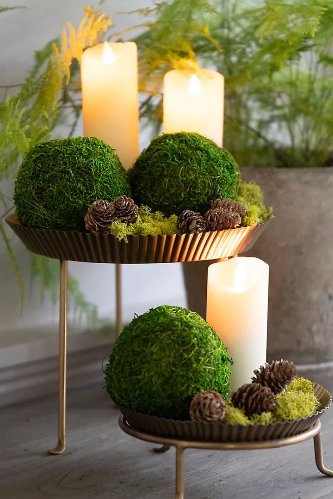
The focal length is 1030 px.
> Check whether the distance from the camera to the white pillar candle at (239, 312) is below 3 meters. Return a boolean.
true
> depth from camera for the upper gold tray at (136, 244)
The camera depth at the upper gold tray at (136, 244) is 1.23 meters.
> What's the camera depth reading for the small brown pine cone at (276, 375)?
The small brown pine cone at (276, 375) sits 1.21 meters from the camera.
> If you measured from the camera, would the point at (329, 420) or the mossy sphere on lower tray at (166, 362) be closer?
Of the point at (329, 420) and the mossy sphere on lower tray at (166, 362), nearest the camera position is the mossy sphere on lower tray at (166, 362).
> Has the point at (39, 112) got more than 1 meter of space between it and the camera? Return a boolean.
true
